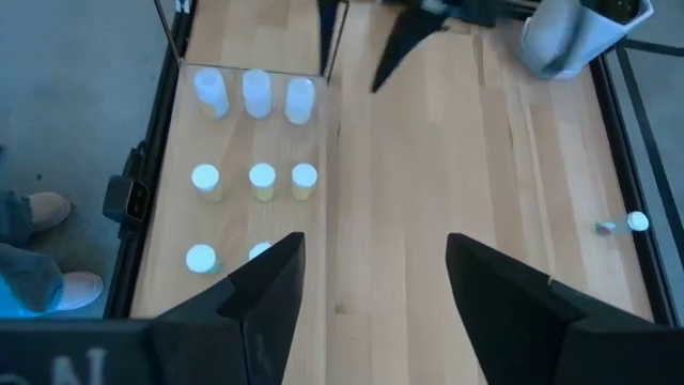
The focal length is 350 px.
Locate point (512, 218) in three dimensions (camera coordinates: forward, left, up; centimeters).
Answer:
(52.2, -26.2, -4.1)

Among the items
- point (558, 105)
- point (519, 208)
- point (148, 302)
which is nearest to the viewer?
point (148, 302)

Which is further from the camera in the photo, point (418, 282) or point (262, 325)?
point (418, 282)

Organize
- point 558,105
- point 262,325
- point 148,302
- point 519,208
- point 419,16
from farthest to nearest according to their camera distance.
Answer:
point 558,105
point 519,208
point 148,302
point 419,16
point 262,325

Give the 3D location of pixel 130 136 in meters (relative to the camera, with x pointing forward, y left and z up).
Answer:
(1.319, 0.805, 0.213)

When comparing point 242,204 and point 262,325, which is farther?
point 242,204

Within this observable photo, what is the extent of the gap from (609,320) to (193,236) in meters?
0.394

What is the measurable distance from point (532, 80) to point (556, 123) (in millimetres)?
89

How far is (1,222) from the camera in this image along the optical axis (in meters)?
1.007

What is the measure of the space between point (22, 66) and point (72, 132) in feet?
1.175

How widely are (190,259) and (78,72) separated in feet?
4.910

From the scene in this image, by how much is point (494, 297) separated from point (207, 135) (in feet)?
1.368

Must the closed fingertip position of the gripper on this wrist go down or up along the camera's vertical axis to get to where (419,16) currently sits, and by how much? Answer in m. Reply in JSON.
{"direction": "up", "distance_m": 0.152}

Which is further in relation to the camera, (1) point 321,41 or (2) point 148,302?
(2) point 148,302

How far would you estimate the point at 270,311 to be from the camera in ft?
0.246

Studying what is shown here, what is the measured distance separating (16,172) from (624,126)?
1.764m

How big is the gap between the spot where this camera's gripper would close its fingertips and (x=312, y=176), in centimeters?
26.8

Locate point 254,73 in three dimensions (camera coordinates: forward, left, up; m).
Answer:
(0.401, 0.099, 0.138)

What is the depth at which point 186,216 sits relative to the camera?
39.4 centimetres

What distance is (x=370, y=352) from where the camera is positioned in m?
0.426

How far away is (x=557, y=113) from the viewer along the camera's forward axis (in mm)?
605

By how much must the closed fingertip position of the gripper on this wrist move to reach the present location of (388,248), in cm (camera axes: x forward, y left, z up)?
(36.4, -5.5, -5.9)

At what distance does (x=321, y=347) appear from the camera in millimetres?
376

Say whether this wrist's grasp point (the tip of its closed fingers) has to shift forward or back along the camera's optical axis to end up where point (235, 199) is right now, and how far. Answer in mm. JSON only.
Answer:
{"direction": "forward", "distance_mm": 303}

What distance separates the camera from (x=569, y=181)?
0.563 m

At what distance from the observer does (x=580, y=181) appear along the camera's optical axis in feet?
1.860

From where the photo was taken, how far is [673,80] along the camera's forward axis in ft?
6.524
